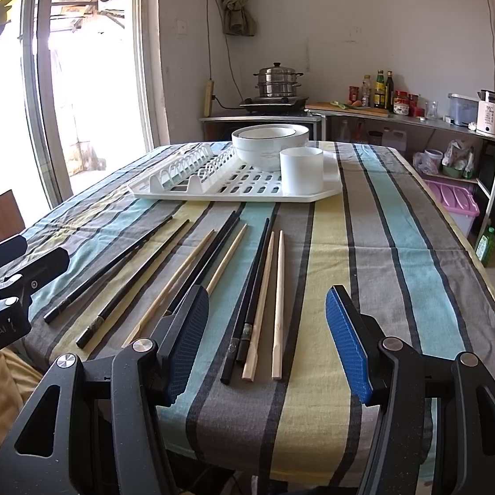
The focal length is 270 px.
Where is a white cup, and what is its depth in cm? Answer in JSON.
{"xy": [302, 170], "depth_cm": 39.2}
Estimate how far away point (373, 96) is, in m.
1.50
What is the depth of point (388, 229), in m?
0.34
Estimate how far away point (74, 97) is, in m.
2.18
